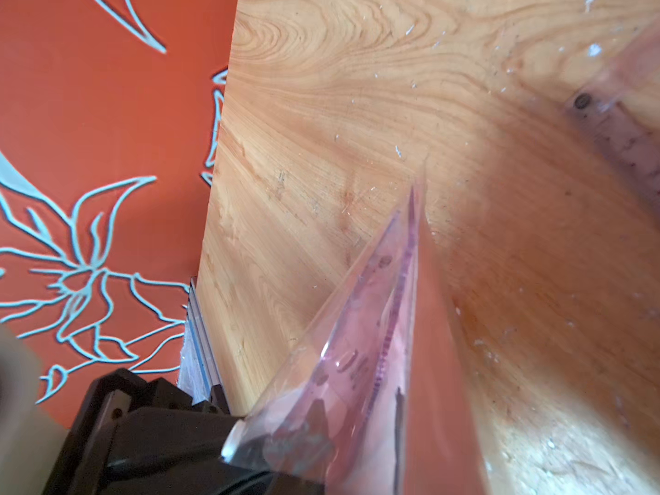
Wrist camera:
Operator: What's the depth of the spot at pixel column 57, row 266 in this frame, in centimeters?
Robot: I'd estimate 48.4 centimeters.
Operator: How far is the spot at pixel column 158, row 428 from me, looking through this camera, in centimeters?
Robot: I'd say 12.9 centimeters.
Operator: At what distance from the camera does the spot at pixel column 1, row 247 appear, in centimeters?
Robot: Close to 44.6 centimeters.
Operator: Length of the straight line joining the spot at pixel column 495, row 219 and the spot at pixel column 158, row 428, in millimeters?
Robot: Around 152 millimeters.
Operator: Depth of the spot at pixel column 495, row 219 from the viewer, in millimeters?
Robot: Around 116 millimeters.
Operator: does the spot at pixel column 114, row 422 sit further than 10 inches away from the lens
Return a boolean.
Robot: false
